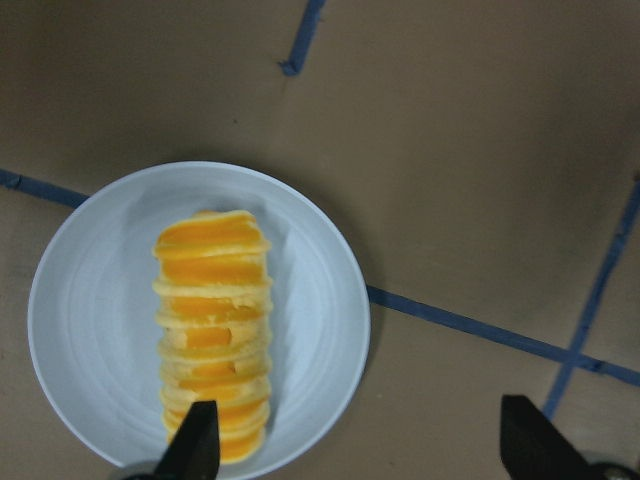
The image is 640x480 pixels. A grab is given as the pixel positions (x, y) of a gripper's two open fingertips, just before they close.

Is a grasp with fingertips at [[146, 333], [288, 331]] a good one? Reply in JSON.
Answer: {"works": true}

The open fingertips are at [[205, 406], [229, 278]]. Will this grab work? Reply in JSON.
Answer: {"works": false, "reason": "finger_hits_object"}

